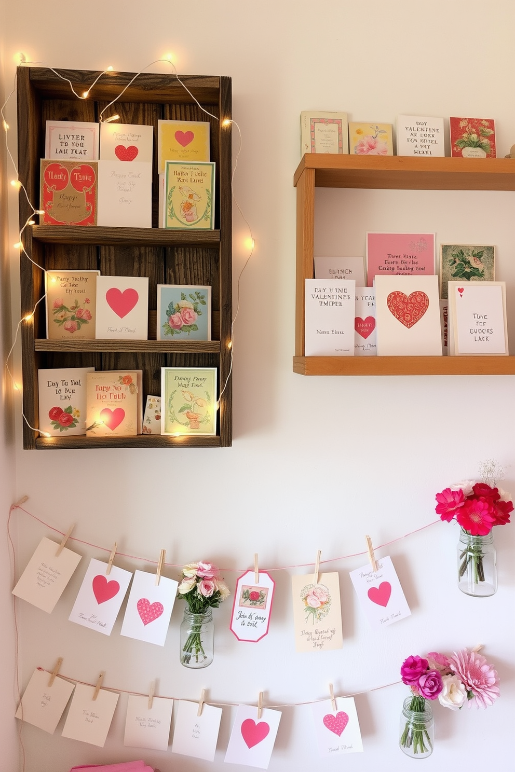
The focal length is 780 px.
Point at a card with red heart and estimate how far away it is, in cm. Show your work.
Location: (100, 596)
Edges: (89, 628), (112, 565)
Size in pixels = sqrt((112 - 89)**2 + (628 - 565)**2) = 67 px
Physical size ~ 12.7 cm
Depth = focal length * physical size / size in pixels = 780 * 12.7 / 67 = 147.9 cm
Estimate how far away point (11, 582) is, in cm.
147.3
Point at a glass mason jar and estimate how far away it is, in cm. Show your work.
Location: (477, 565)
Edges: (474, 536), (480, 596)
Size in pixels = sqrt((480 - 474)**2 + (596 - 536)**2) = 60 px
Physical size ~ 11.9 cm
Depth = focal length * physical size / size in pixels = 780 * 11.9 / 60 = 154.7 cm
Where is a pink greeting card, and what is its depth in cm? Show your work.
Location: (399, 254)
Edges: (367, 258), (434, 251)
Size in pixels = sqrt((434 - 367)**2 + (258 - 251)**2) = 67 px
Physical size ~ 13.1 cm
Depth = focal length * physical size / size in pixels = 780 * 13.1 / 67 = 152.5 cm
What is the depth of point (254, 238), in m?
1.50
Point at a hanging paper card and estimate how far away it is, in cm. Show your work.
Location: (46, 575)
Edges: (31, 602), (65, 547)
Size in pixels = sqrt((65 - 31)**2 + (602 - 547)**2) = 65 px
Physical size ~ 12.3 cm
Depth = focal length * physical size / size in pixels = 780 * 12.3 / 65 = 147.6 cm
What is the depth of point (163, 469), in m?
1.51
